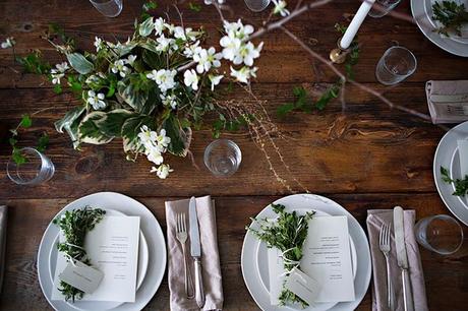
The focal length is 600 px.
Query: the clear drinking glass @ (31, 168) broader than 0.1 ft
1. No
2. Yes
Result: 2. Yes
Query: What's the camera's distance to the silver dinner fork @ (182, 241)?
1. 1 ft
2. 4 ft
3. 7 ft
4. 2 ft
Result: 2. 4 ft
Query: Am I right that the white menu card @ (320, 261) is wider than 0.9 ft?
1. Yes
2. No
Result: 2. No
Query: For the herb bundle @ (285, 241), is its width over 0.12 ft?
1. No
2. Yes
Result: 2. Yes
